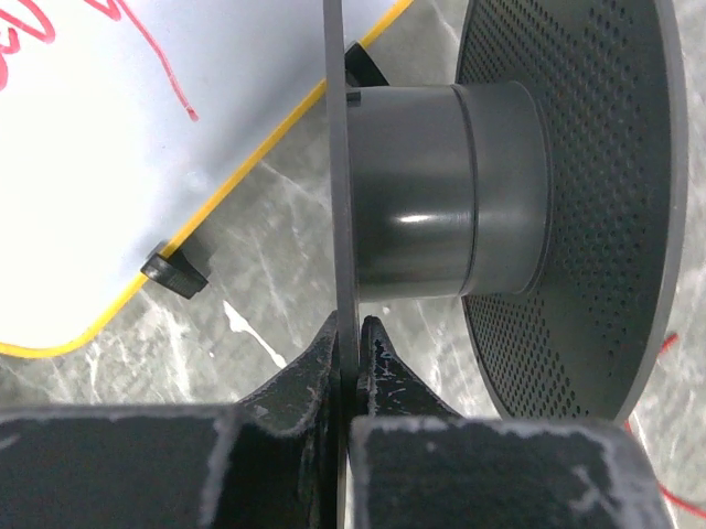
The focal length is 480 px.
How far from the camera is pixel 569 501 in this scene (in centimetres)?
3.0

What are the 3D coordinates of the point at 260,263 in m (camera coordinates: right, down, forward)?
(-0.056, 0.000, 0.294)

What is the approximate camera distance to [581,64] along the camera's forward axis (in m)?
0.120

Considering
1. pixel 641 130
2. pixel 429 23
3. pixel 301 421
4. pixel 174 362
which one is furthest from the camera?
pixel 174 362

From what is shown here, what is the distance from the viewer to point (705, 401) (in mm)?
284

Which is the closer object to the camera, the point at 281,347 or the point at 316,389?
the point at 316,389

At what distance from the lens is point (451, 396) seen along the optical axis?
293 millimetres

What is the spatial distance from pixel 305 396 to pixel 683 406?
303mm

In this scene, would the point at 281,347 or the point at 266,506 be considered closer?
the point at 266,506

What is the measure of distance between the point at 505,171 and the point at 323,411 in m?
0.095

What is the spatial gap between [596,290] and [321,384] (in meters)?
0.074

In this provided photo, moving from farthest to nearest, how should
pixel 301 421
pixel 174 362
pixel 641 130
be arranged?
1. pixel 174 362
2. pixel 641 130
3. pixel 301 421

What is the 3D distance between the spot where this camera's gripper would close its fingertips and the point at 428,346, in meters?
0.152

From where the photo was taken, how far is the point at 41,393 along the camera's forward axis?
0.306 meters

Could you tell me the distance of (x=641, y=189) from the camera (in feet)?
0.324

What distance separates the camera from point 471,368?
29.1cm

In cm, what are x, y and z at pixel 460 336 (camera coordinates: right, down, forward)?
(6.6, 4.4, 29.0)

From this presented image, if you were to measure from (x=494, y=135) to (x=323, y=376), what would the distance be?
0.091 m

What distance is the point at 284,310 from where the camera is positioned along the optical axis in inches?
11.61

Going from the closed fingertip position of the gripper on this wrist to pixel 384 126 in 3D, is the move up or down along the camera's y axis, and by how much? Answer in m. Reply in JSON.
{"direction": "up", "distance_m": 0.059}

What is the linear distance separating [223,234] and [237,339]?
0.065m

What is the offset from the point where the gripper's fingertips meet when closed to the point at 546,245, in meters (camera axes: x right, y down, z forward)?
(0.056, -0.024, -0.009)

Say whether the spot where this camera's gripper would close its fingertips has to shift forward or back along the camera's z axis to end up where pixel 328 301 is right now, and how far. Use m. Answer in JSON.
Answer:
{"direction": "forward", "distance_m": 0.143}

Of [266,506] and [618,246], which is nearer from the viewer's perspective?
[266,506]

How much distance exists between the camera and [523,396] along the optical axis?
0.163 m

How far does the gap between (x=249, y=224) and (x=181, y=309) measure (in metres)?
0.067

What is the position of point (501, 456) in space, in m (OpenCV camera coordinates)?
(0.010, 0.013, 0.032)
